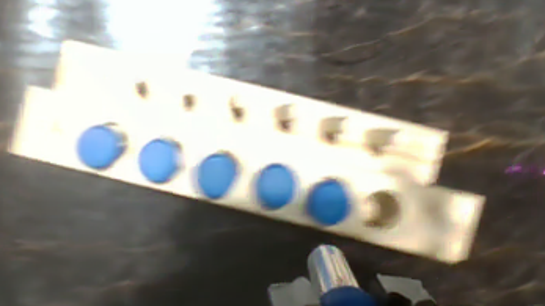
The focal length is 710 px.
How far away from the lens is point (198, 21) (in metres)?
0.431

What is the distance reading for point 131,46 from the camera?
0.427 m

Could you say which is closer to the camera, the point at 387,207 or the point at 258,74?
the point at 387,207

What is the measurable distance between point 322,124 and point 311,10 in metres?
0.074

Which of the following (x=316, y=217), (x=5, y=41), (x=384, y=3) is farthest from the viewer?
(x=384, y=3)

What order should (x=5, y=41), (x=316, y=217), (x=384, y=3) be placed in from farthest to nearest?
(x=384, y=3), (x=5, y=41), (x=316, y=217)

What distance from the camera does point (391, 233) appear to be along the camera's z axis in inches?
14.46

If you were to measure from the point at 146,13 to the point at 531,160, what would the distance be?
260mm

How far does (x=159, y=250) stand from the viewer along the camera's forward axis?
43.8 cm

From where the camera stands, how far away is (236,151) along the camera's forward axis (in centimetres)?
34.8

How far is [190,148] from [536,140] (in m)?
0.236

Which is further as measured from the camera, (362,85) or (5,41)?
(362,85)

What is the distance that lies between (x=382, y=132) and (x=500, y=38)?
0.331ft

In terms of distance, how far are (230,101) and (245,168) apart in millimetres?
88

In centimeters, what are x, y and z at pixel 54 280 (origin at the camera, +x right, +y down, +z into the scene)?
(-13.4, 7.8, 42.9)

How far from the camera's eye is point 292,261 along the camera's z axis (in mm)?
451

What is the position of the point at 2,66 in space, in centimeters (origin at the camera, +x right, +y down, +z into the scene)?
(-16.2, -5.2, 41.7)

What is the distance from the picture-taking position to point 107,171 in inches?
13.68

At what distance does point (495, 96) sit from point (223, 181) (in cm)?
21.4

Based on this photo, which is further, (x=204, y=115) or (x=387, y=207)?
(x=204, y=115)

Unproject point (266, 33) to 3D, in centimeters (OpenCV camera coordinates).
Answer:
(-0.4, -7.4, 43.7)

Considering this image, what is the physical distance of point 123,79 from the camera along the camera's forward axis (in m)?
0.420

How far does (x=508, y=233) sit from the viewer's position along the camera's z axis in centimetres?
46.9
